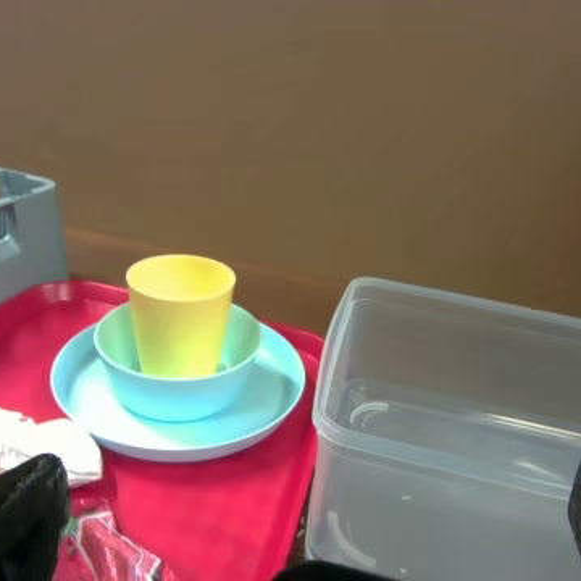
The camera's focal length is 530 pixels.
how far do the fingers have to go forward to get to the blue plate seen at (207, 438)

202 mm.

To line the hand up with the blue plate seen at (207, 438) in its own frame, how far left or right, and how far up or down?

75 mm left, then 162 mm down.

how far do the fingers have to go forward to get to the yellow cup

278 mm.

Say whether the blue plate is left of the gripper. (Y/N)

Y.

